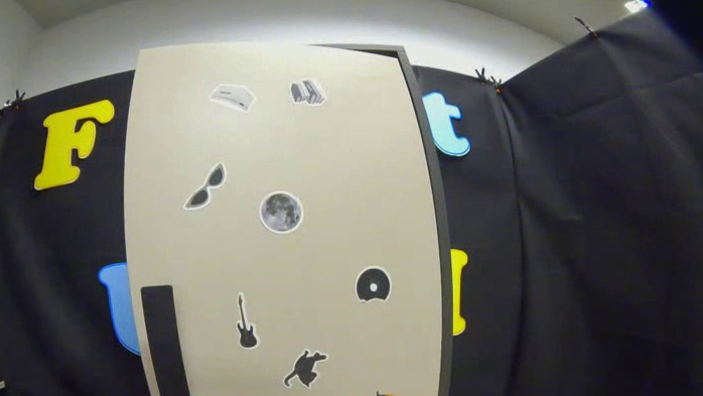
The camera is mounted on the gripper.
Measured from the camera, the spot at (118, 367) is 594 millimetres away.
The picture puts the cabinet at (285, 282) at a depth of 297 millimetres.
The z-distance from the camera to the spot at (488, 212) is 1102 millimetres.
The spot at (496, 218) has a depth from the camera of 1106 millimetres.
